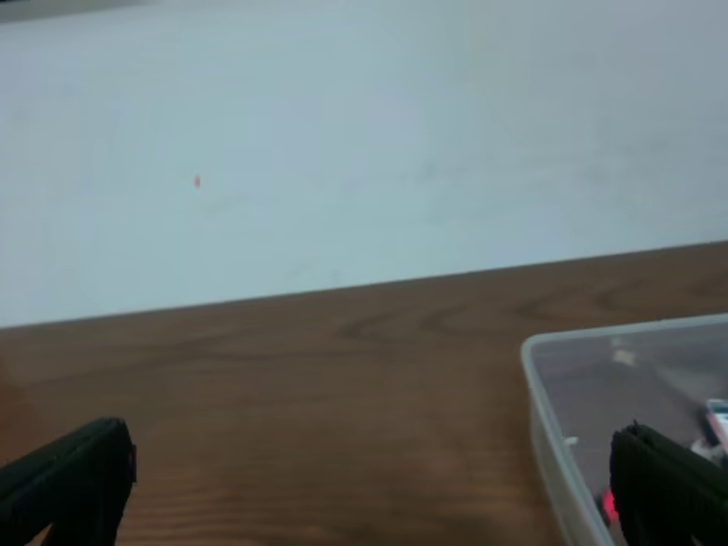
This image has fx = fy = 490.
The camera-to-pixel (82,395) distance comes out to 54 centimeters.
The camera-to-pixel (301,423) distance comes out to 46 centimeters.
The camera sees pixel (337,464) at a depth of 42 centimeters.
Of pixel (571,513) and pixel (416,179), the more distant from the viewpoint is pixel (416,179).
